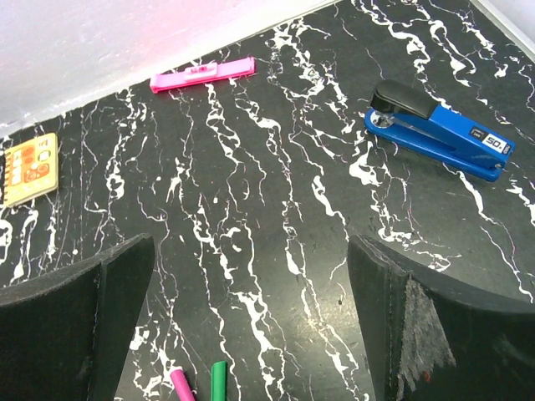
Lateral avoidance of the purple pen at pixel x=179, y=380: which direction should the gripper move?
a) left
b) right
b)
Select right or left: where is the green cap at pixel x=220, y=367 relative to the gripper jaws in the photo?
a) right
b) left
b)
